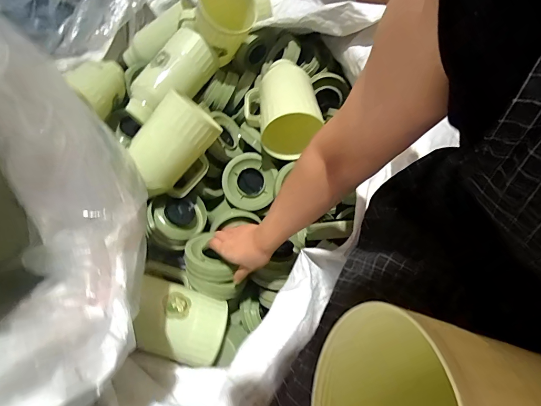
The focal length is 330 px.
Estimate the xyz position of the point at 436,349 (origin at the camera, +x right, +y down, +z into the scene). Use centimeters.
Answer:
(9.1, 8.0, 19.7)

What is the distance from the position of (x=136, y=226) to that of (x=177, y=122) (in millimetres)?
258

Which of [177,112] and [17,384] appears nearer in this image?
[17,384]

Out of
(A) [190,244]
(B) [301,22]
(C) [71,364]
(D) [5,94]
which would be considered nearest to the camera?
(D) [5,94]

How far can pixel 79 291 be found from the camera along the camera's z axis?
41.8 cm

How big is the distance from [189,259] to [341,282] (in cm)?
37.1

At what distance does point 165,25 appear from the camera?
0.999m

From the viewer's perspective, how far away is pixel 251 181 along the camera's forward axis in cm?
82.0

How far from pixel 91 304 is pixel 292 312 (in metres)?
0.294

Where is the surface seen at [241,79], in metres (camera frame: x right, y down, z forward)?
(-0.081, -0.337, 0.888)

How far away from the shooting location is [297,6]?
109.6 cm

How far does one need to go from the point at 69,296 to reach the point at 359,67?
73.0 centimetres

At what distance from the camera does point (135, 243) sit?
474 millimetres

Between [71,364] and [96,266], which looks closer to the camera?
[71,364]

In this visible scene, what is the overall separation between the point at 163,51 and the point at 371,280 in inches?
27.44

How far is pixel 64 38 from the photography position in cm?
92.4

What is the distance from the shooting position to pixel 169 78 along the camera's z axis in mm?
783

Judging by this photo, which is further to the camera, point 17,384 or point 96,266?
point 96,266

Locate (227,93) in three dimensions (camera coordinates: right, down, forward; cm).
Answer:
(-11.7, -29.3, 87.2)

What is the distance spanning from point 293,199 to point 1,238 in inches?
15.44

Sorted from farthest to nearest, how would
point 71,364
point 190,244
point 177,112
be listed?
point 190,244 > point 177,112 > point 71,364

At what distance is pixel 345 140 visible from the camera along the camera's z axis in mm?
366

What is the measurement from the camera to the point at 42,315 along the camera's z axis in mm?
386
